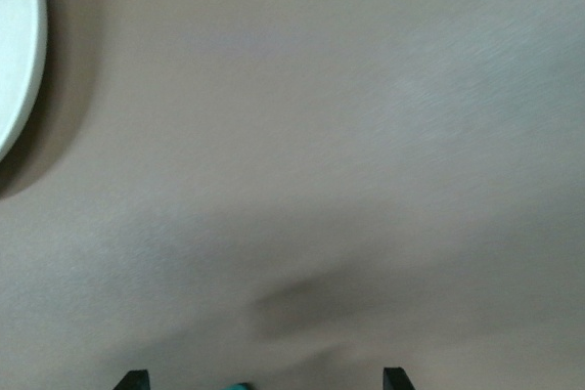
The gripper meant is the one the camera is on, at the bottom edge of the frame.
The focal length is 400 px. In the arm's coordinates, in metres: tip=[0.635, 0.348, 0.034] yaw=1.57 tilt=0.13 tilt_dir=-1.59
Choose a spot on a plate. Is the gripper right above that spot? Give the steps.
Plate: pixel (3, 12)
Where the gripper would land: (281, 339)
Offset right in the picture ≈ -0.127 m
Offset up in the picture ≈ 0.160 m
Picture right, in the arm's axes = (cos(yaw), sin(yaw)) = (cos(1.57), sin(1.57)) = (0.001, 1.000)
Picture up, in the arm's axes = (-sin(yaw), cos(yaw)) = (-1.000, 0.001)
Move = offset right × picture right + offset up × picture up = -0.127 × (0.001, 1.000) + 0.160 × (-1.000, 0.001) = (-0.160, -0.127) m
New position = tip + move = (0.635, 0.348) + (-0.160, -0.127) = (0.475, 0.221) m
Length of the move = √((-0.160)² + (-0.127)²) = 0.204 m
Lined up (within 0.02 m)? 0.204 ≥ 0.02, so no
